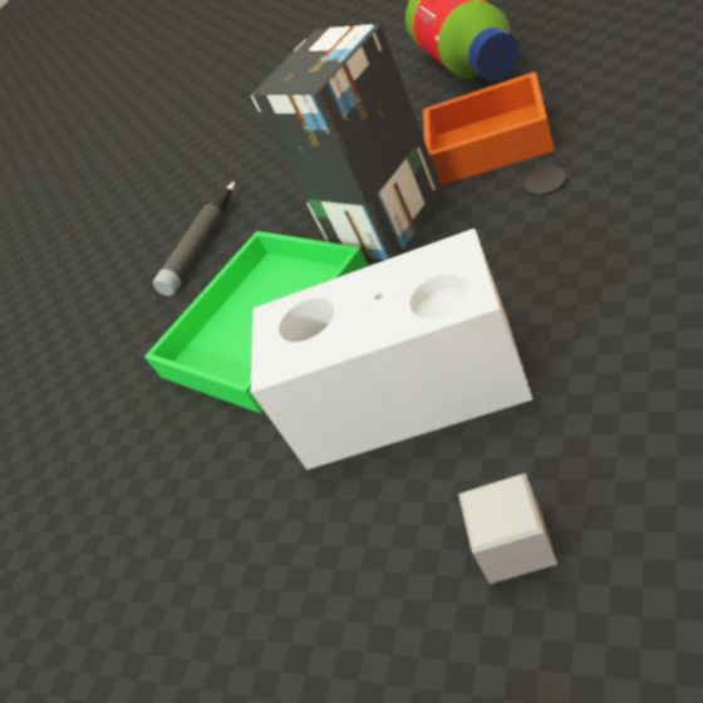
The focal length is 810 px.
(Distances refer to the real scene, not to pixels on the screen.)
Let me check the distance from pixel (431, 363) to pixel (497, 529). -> 77 mm
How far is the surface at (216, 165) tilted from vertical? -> 90°
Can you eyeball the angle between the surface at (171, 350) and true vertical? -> 1°
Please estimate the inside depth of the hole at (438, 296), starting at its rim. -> 8 mm
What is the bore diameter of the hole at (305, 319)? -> 27 mm
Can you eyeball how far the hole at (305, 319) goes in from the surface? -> 19 mm
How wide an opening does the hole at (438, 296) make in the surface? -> 26 mm
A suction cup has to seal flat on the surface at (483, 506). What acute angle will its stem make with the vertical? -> 0°
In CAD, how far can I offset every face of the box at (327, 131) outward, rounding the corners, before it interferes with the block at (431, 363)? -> 73 mm
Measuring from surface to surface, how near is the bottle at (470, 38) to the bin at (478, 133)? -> 24 mm
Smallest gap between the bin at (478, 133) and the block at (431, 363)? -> 127 mm
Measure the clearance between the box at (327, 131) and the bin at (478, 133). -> 6 mm
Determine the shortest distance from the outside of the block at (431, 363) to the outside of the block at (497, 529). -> 54 mm
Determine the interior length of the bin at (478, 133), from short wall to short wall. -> 64 mm
